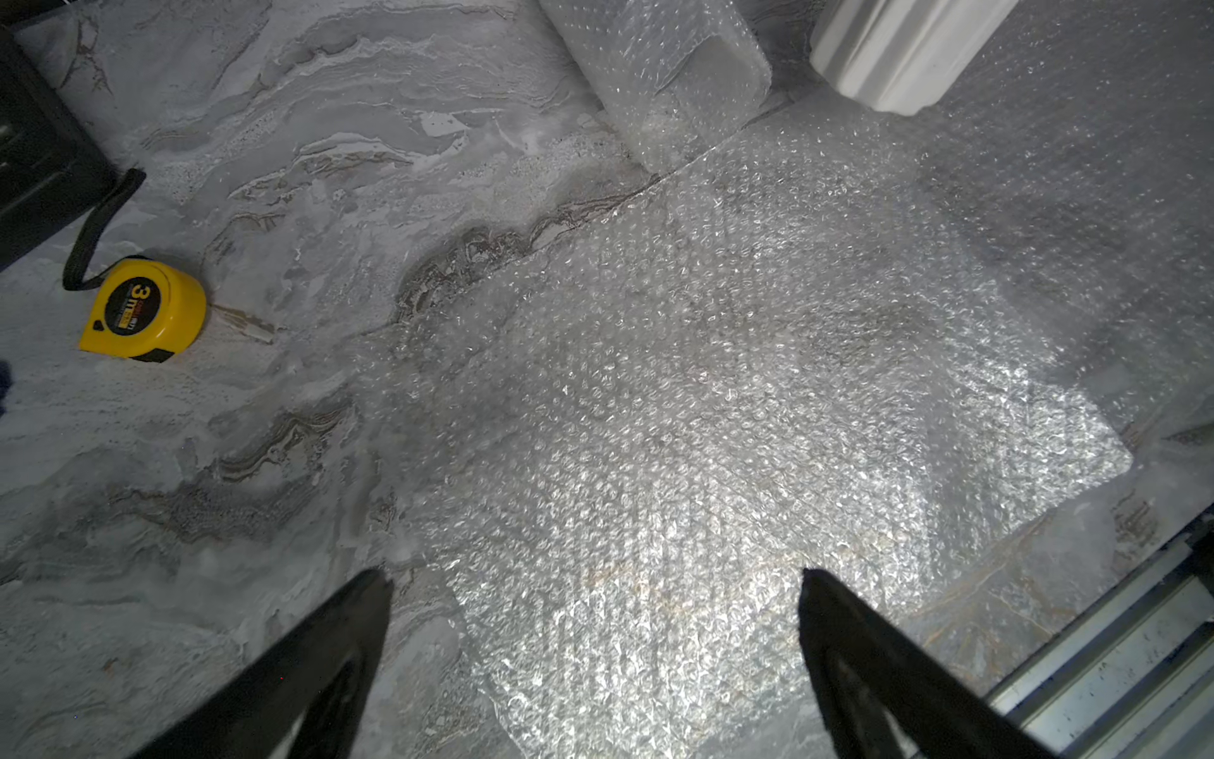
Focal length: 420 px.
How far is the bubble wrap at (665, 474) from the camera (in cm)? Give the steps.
Actual span ≈ 41.4 cm
Endpoints: (457, 595), (995, 284)
Span in the image = √((995 − 457)² + (595 − 284)²) = 621 px
Depth = focal length × actual span ÷ span in the image = 420 × 41.4 ÷ 621 = 28.0 cm
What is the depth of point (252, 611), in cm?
24.9
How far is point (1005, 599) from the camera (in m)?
0.261
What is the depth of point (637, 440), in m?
0.274
